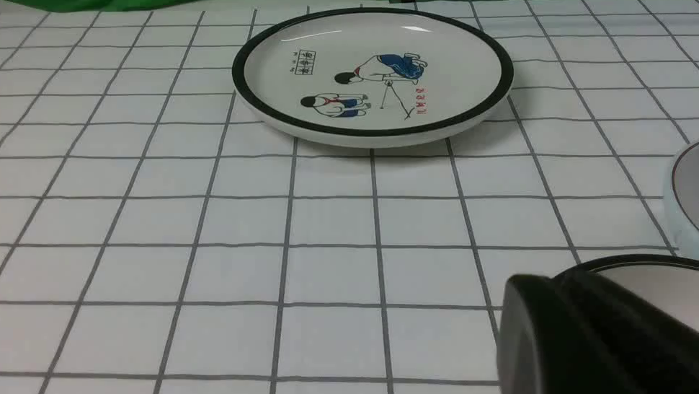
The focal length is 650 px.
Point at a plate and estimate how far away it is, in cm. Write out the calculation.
Location: (360, 78)
Edges: (233, 77), (512, 77)
Apparent size = 512 - 233 = 279 px
Real size: about 18.4 cm
Depth = focal length * real size / apparent size = 650 * 18.4 / 279 = 42.9 cm
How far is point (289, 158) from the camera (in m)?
0.398
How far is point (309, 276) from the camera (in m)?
0.316
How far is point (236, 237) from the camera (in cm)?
34.2
